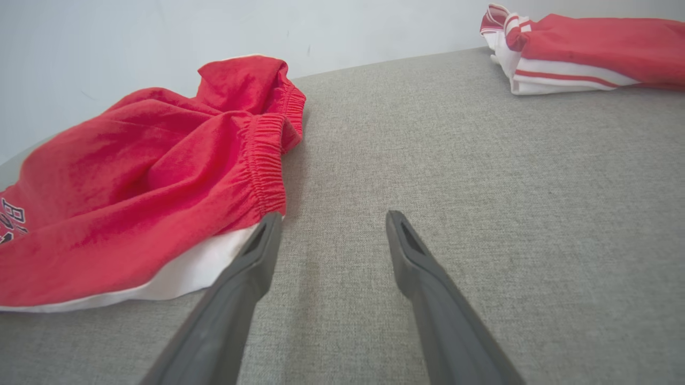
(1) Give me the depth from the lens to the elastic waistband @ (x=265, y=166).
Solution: approx. 0.139 m
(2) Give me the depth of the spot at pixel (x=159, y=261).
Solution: approx. 0.124 m
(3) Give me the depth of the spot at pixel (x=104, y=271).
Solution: approx. 0.130 m
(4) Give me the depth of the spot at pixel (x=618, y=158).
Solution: approx. 0.154 m
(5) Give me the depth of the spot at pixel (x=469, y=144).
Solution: approx. 0.184 m
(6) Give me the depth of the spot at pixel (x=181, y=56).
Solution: approx. 0.552 m
